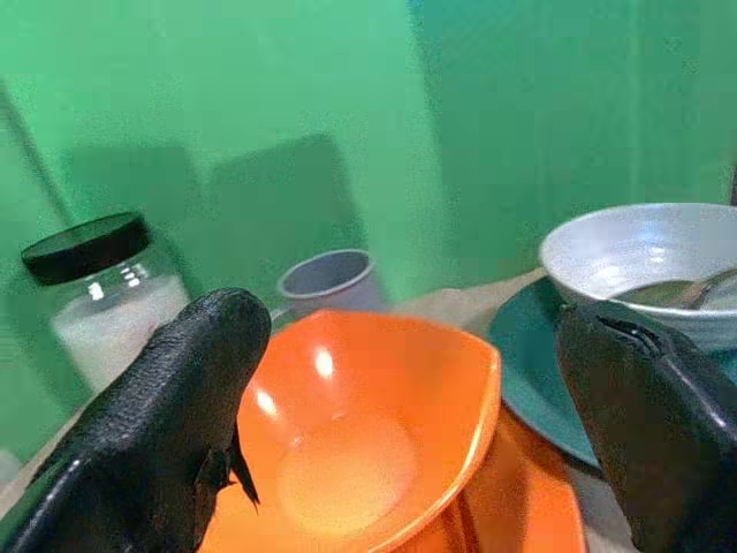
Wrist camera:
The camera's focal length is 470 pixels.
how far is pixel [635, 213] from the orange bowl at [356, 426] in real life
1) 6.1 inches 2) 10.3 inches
2
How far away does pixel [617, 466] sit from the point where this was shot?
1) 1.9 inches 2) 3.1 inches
2
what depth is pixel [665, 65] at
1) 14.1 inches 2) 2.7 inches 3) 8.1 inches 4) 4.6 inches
1
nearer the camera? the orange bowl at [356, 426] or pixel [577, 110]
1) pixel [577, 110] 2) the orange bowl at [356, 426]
2
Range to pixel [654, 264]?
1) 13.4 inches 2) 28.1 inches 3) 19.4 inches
1
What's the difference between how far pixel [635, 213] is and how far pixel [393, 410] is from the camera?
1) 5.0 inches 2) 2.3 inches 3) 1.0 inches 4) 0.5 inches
2
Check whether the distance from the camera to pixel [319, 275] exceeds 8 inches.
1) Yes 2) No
1
